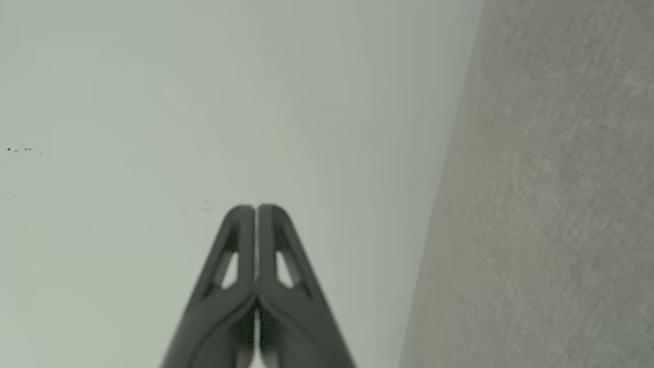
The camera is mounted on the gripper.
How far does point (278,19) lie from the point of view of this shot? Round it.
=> around 45 cm
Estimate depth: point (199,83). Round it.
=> around 46 cm
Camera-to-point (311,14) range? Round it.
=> around 46 cm
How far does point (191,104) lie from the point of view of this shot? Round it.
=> around 47 cm
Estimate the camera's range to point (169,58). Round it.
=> around 45 cm
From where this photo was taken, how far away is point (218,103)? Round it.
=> around 48 cm
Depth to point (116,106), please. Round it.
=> around 46 cm
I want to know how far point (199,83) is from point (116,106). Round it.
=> around 8 cm
